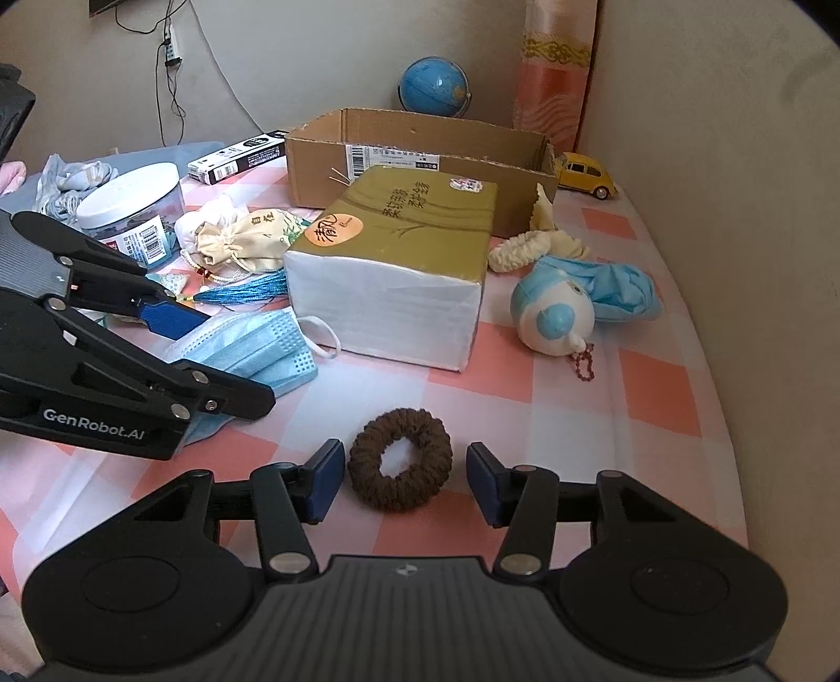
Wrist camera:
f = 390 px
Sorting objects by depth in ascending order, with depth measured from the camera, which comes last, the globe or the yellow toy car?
the globe

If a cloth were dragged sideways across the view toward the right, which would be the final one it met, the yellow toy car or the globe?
the yellow toy car

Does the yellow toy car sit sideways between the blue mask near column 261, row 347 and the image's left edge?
no

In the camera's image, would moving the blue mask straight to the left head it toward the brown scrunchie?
no

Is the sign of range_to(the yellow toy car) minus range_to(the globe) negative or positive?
negative

